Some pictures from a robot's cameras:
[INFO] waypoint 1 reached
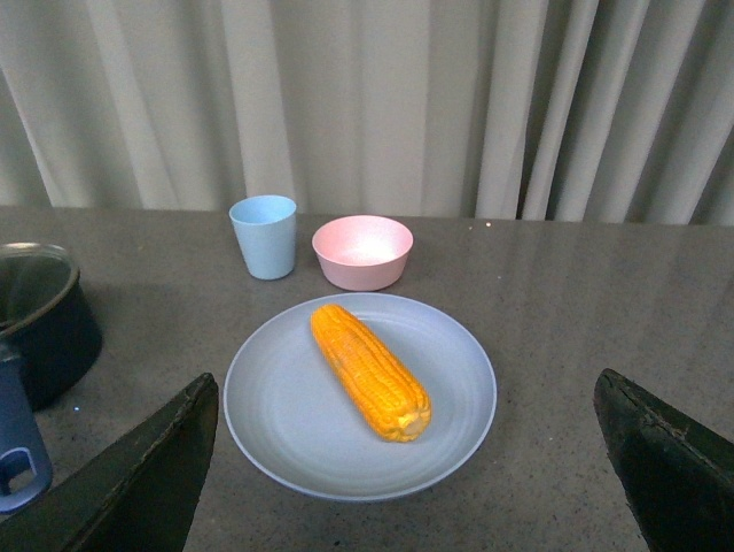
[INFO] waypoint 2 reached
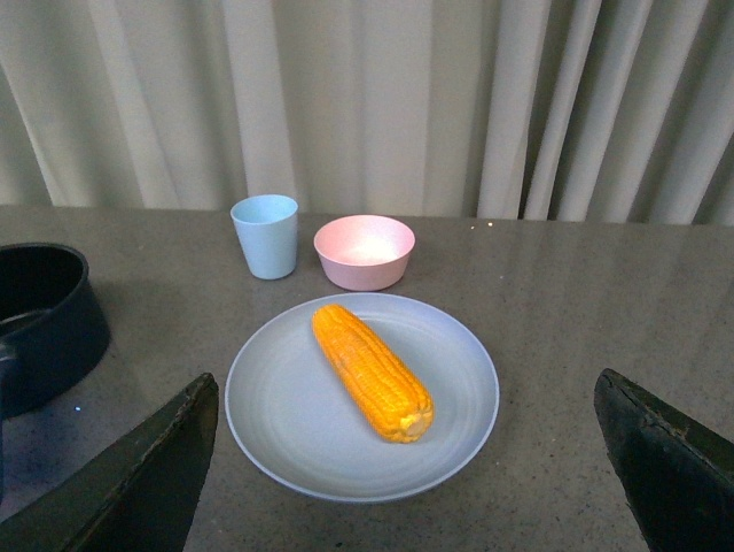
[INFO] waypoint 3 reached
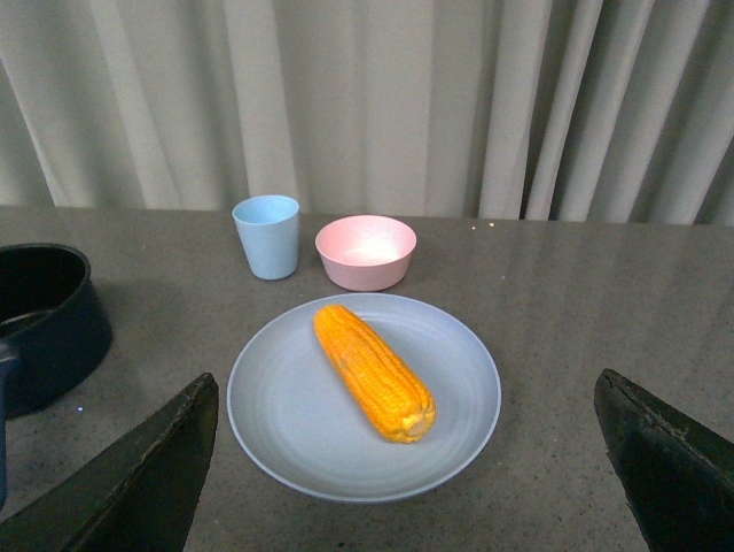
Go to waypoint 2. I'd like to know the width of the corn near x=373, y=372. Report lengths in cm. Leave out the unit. 4.8
